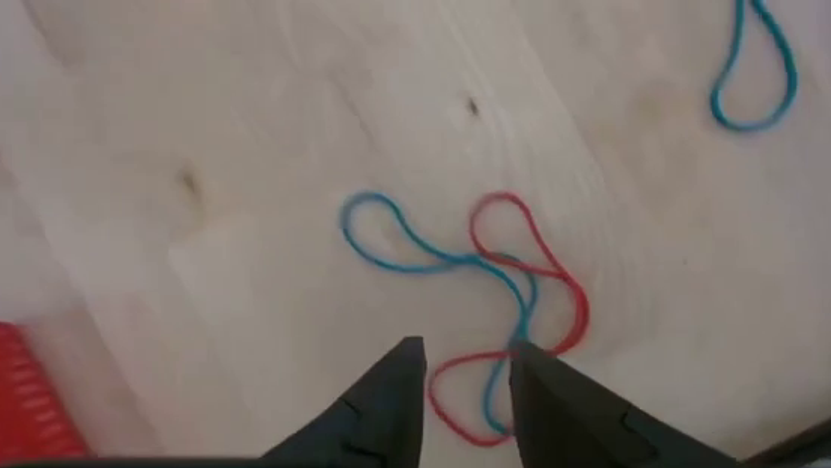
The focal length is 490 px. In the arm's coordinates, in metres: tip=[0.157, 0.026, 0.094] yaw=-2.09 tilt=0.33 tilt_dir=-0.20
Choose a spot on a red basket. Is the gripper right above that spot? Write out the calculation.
Red basket: pixel (6, 423)
Where the gripper would land: (474, 305)
Error right in the picture ≈ -0.185 m
Error up in the picture ≈ -0.045 m
Picture right, in the arm's axes = (cos(yaw), sin(yaw)) = (cos(-2.09), sin(-2.09)) = (-0.496, -0.868)
Picture up, in the arm's axes = (-sin(yaw), cos(yaw)) = (0.868, -0.496)
Move = error right × picture right + error up × picture up = -0.185 × (-0.496, -0.868) + (-0.045) × (0.868, -0.496) = (0.053, 0.183) m
New position = tip + move = (0.157, 0.026) + (0.053, 0.183) = (0.210, 0.209) m
Length of the move = √(0.053² + 0.183²) = 0.191 m
Lined up (within 0.02 m)? 0.191 ≥ 0.02, so no
